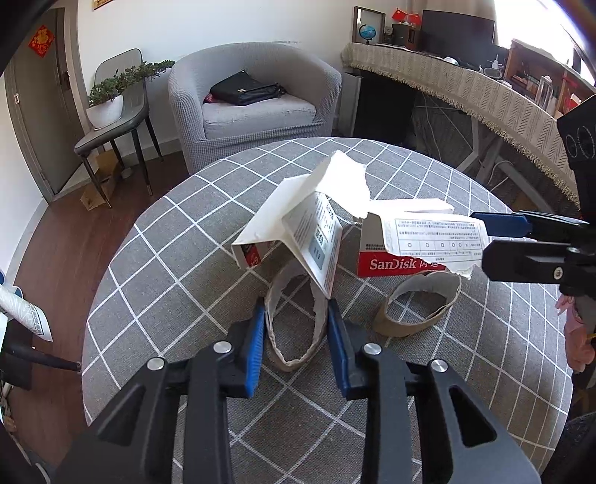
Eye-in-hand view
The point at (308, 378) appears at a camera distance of 4 inches.
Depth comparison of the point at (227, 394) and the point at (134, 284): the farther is the point at (134, 284).
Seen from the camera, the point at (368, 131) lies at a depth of 53 inches.
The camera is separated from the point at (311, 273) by 4 inches.
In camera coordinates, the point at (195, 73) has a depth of 32 inches.
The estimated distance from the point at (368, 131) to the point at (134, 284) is 61 inches.
